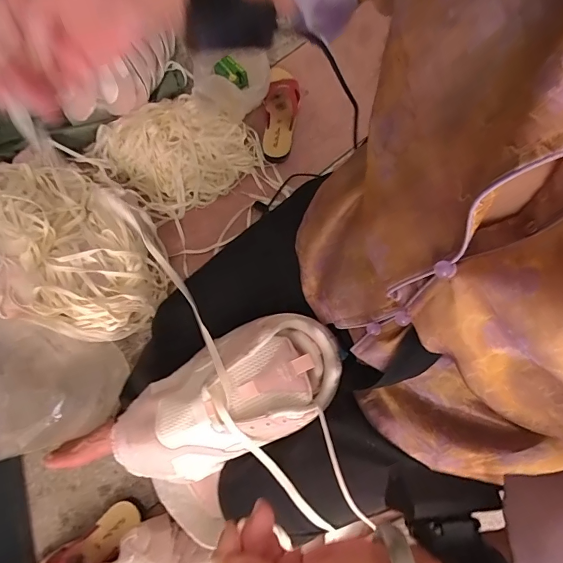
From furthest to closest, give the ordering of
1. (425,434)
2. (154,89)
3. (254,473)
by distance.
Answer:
1. (154,89)
2. (254,473)
3. (425,434)

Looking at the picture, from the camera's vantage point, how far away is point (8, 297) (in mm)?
675

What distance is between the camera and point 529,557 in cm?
22.8

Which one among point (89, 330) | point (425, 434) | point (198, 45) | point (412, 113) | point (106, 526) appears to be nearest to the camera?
point (412, 113)

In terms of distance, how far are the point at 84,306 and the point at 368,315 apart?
512mm

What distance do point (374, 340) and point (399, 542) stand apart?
0.156 meters

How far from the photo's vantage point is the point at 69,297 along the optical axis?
0.671m

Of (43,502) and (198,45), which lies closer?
(198,45)

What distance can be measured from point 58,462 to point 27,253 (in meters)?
0.391

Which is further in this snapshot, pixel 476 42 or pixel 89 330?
pixel 89 330

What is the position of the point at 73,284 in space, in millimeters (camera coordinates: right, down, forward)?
(-351, 5, 677)

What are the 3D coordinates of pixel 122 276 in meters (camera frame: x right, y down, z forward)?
(-0.283, -0.010, 0.716)

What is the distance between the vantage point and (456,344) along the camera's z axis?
0.244 metres

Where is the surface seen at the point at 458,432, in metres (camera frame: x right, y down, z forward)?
(0.159, 0.135, 0.361)

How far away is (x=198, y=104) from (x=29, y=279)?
19.37 inches

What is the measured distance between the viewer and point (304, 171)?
926 millimetres

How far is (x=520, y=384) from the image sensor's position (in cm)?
24.1

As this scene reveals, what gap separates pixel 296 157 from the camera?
36.33 inches

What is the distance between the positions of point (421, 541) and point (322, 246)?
26.0 cm

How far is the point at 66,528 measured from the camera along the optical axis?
786 millimetres

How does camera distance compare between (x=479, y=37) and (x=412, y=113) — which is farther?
(x=412, y=113)

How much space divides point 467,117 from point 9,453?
68.9 cm

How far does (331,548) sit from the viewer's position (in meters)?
0.253
